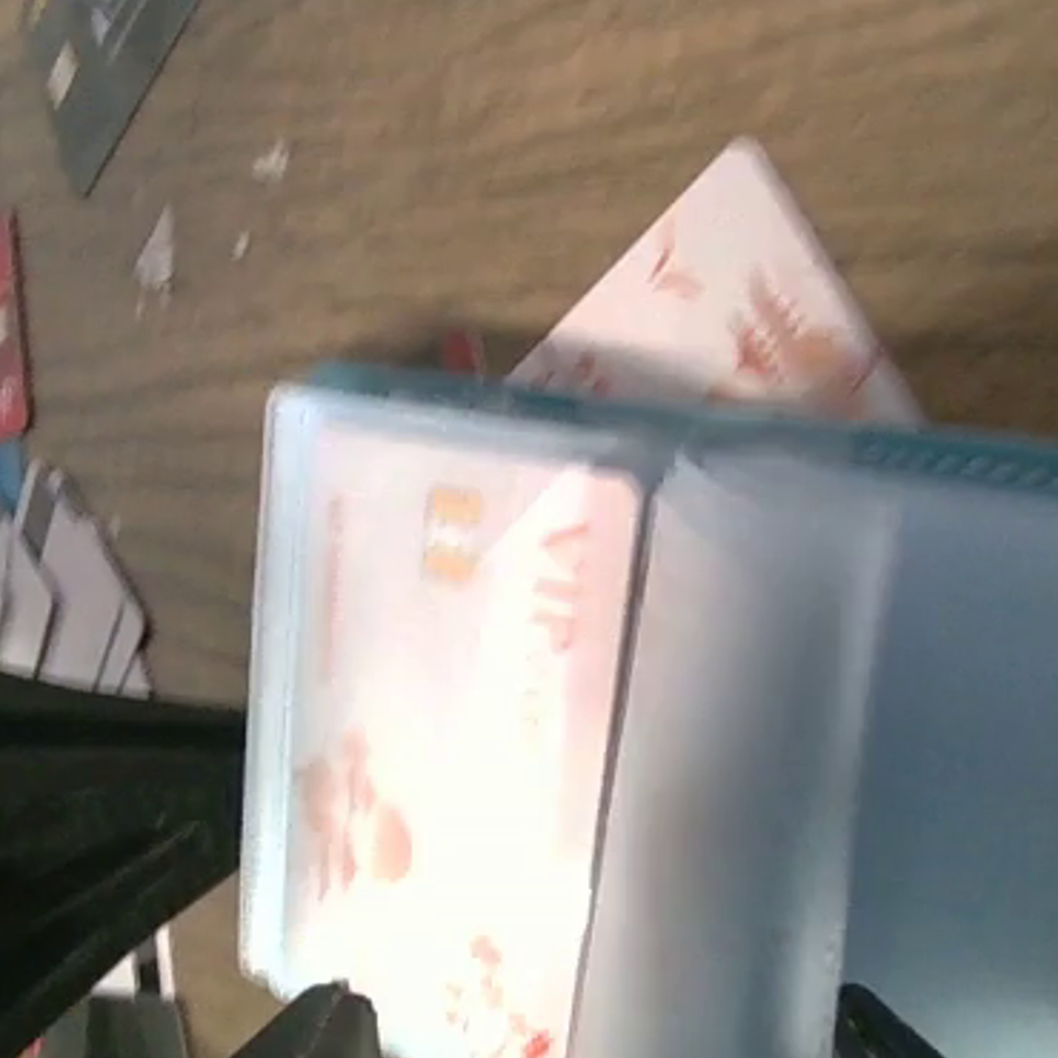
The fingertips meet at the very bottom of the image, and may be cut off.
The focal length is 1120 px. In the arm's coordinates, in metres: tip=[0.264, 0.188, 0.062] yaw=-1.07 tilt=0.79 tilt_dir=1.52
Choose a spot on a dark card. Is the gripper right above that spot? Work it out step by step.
Dark card: pixel (104, 21)
Spot straight below the gripper: (816, 941)
Offset right in the picture ~ -0.171 m
Offset up in the picture ~ 0.159 m
Picture right, in the arm's axes = (cos(yaw), sin(yaw)) = (cos(-1.07), sin(-1.07)) = (0.480, -0.877)
Picture up, in the arm's axes = (-sin(yaw), cos(yaw)) = (0.877, 0.480)
Move = offset right * picture right + offset up * picture up = -0.171 * (0.480, -0.877) + 0.159 * (0.877, 0.480) = (0.057, 0.226) m
Target = tip + move = (0.264, 0.188) + (0.057, 0.226) = (0.321, 0.414) m
Length of the move = sqrt(0.057**2 + 0.226**2) = 0.233 m
Lined up (within 0.02 m)? 0.233 >= 0.02, so no
